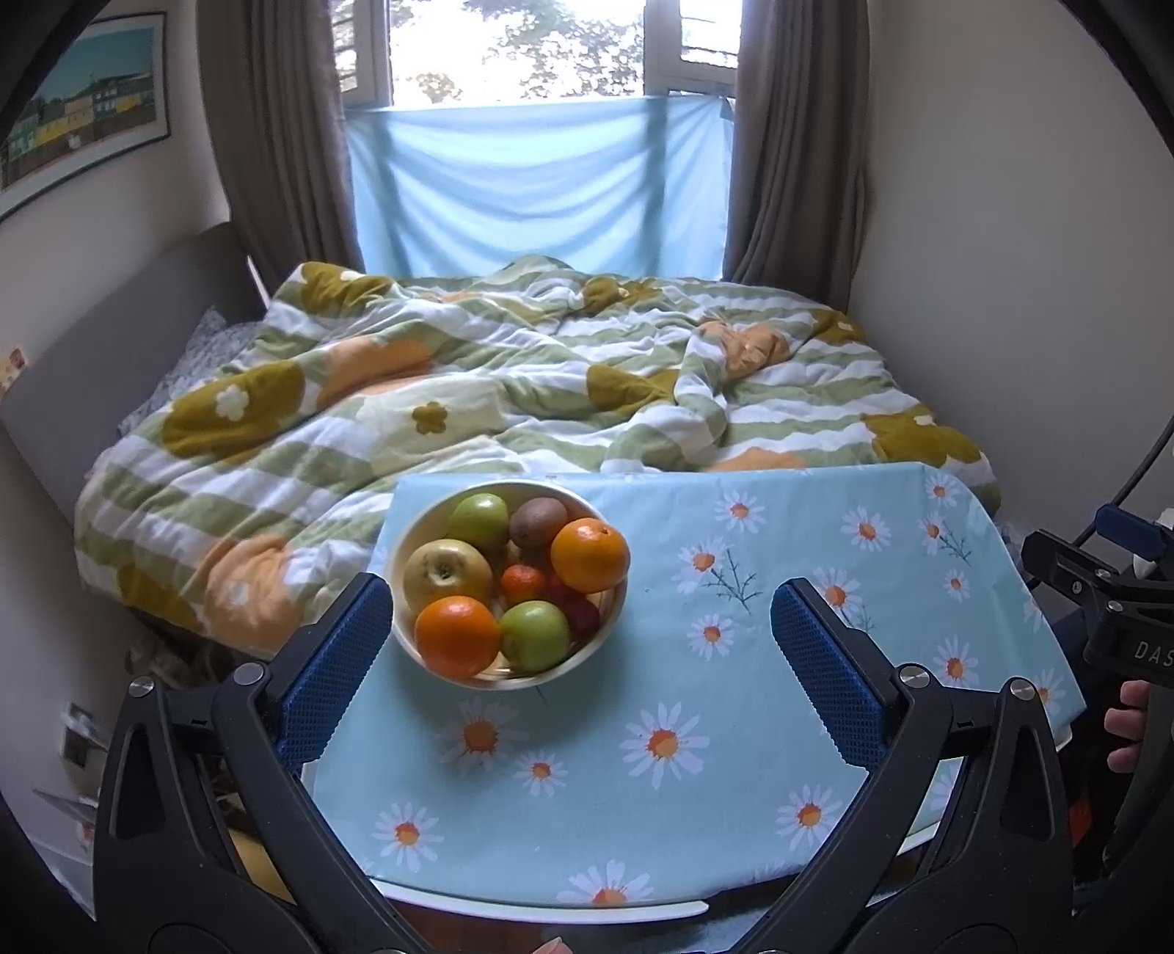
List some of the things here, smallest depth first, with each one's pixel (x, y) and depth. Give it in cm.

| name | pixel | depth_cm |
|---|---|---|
| orange fruit | [456, 637] | 26.6 |
| green apple | [536, 635] | 28.9 |
| green apple | [435, 570] | 31.4 |
| orange fruit | [588, 555] | 31.7 |
| orange fruit | [519, 583] | 33.9 |
| brown kiwi | [534, 525] | 36.1 |
| green apple | [481, 520] | 36.6 |
| striped green duvet | [237, 511] | 62.0 |
| brown curtain | [797, 194] | 119.4 |

